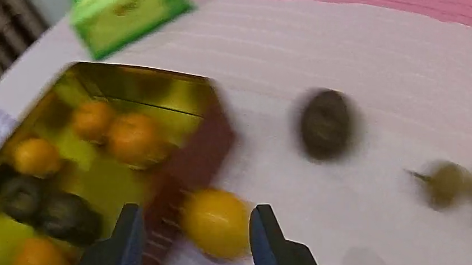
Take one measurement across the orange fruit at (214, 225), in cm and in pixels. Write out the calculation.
Real size ≈ 3.7 cm
Edge pixels: (213, 188), (216, 257)
Size in pixels = √((216 - 213)² + (257 - 188)²) = 69 px
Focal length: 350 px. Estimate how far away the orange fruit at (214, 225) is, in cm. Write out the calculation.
Distance from the camera = focal length · real size / size in pixels = 350 · 3.7 / 69 = 18.8 cm
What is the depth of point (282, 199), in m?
0.196
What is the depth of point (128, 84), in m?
0.280
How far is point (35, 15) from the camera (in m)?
1.118
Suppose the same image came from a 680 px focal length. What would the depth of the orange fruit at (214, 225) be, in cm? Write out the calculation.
Distance from the camera = focal length · real size / size in pixels = 680 · 3.7 / 69 = 36.5 cm
